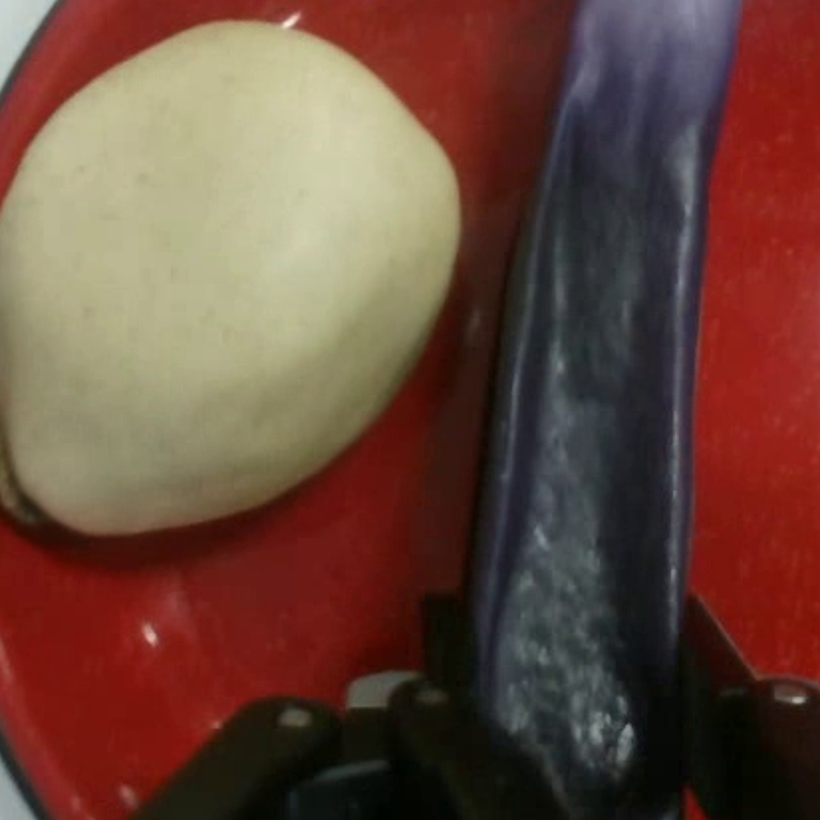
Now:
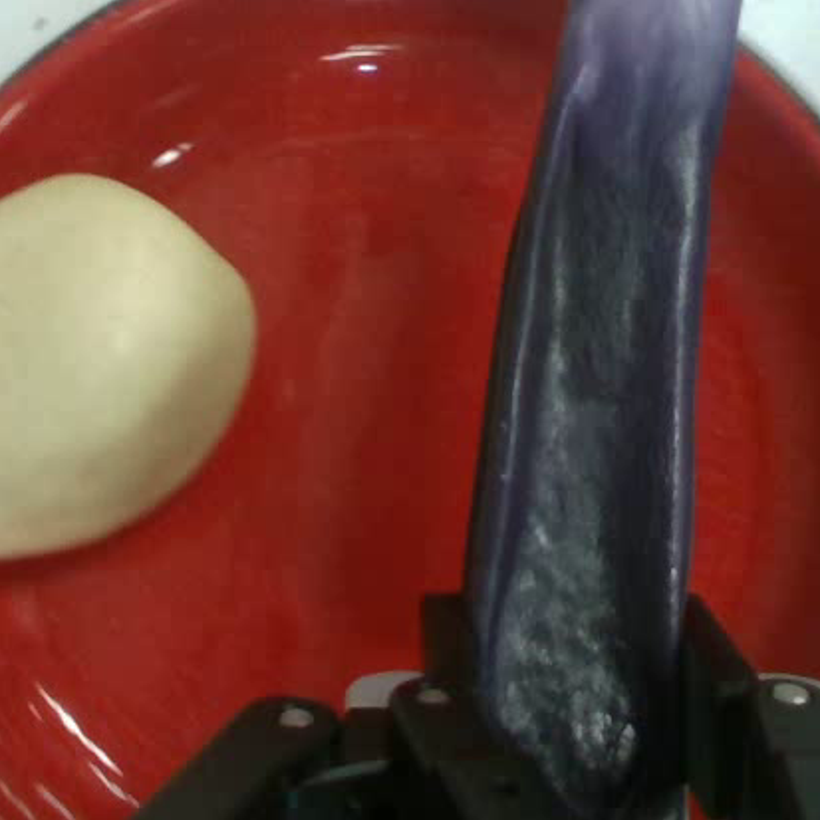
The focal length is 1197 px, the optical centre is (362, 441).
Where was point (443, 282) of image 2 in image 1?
hidden
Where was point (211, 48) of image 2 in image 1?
out of view
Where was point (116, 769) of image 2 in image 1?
hidden
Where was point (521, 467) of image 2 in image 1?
moved
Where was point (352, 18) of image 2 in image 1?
out of view
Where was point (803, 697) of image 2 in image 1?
on the gripper
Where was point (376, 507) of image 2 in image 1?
hidden
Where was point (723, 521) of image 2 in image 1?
out of view
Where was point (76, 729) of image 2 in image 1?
hidden
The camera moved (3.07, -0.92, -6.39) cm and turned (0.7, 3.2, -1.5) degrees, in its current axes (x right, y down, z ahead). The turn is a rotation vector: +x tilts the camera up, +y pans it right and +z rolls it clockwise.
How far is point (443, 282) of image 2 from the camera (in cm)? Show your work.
Match in image 1: hidden, so can't triangulate
Depth by eye ≈ 30.3 cm
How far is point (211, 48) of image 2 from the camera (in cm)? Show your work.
Match in image 1: out of view, so can't triangulate
Depth by eye ≈ 30.2 cm
